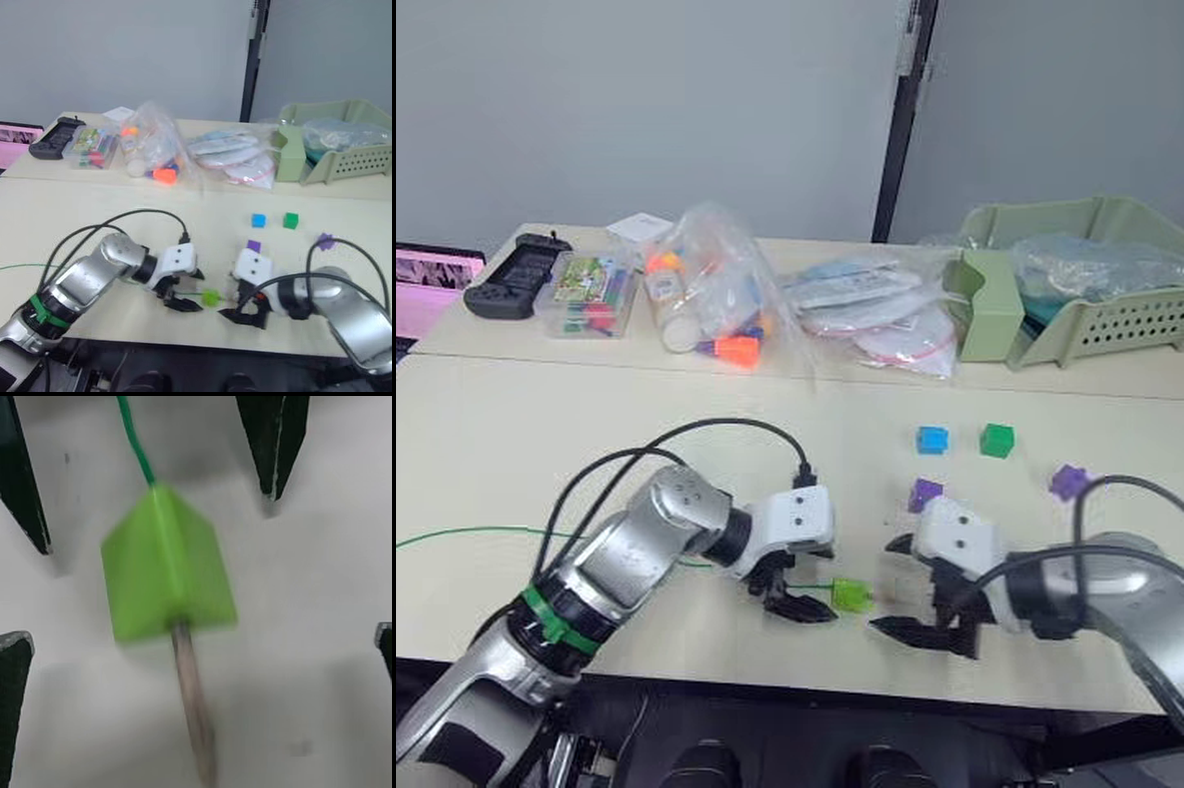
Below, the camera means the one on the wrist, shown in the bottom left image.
Q1. What distance is there between the spot at pixel (134, 558) and the spot at pixel (288, 433)?
A. 18.0 cm
B. 4.7 cm
C. 2.4 cm
D. 9.2 cm
A1. B. 4.7 cm

Q2. the depth at the spot at pixel (101, 650)?
A. 28.4 cm
B. 13.1 cm
A2. B. 13.1 cm

Q3. How far is the spot at pixel (134, 558) from where the picture was taken?
A. 7.9 cm
B. 12.3 cm
C. 5.1 cm
D. 3.3 cm
A3. B. 12.3 cm

